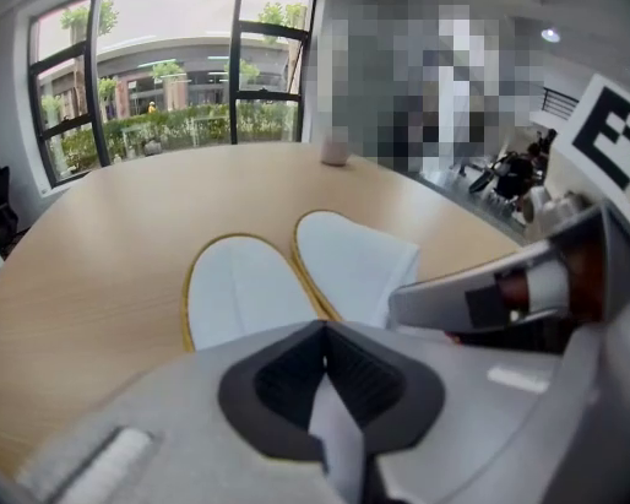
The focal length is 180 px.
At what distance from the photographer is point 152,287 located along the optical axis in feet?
0.479

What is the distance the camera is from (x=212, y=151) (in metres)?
0.515

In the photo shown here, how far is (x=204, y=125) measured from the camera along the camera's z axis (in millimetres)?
1670

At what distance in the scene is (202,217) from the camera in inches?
9.41

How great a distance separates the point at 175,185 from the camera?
1.014 ft

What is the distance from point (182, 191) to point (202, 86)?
225.1 cm

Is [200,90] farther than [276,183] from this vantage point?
Yes

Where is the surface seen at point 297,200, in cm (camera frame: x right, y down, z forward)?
(-3.1, -8.8, 30.6)

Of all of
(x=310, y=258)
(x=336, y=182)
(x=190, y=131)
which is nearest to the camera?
(x=310, y=258)

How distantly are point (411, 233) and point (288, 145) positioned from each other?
59.3 centimetres

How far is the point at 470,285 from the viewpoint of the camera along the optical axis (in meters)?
0.079

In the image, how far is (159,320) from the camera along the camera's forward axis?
0.412 ft

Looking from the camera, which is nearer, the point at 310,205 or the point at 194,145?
the point at 310,205

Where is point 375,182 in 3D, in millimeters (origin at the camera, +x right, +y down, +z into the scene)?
(151, -171, 422)

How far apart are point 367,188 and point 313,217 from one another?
21.5 cm

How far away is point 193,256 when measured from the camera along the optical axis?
183 mm

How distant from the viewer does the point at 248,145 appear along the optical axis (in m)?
0.595

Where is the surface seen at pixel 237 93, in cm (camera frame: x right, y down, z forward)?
(-88.2, -174.1, 152.3)

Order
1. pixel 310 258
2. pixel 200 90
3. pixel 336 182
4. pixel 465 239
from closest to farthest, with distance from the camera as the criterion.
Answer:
pixel 310 258
pixel 465 239
pixel 336 182
pixel 200 90

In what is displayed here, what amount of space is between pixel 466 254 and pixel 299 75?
261.6cm

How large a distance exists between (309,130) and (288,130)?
0.376m

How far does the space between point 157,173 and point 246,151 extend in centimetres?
28.5

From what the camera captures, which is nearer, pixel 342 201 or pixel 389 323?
pixel 389 323
